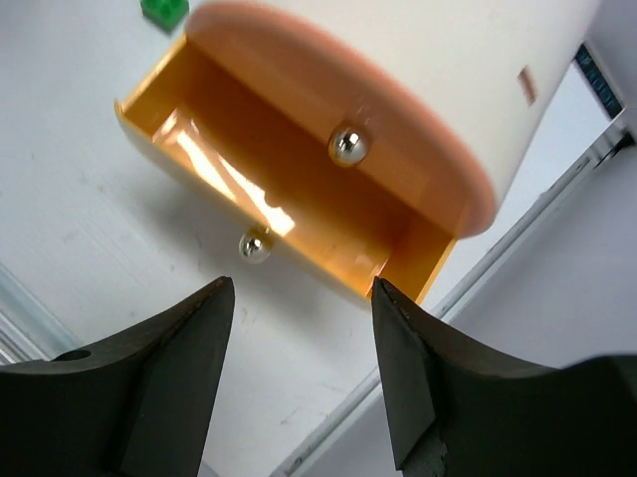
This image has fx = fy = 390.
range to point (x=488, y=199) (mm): 210
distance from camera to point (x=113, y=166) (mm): 368
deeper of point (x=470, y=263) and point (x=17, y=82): point (x=470, y=263)
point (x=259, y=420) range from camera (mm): 404
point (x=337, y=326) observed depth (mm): 426
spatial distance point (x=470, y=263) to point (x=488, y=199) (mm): 287
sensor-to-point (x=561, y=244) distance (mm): 490
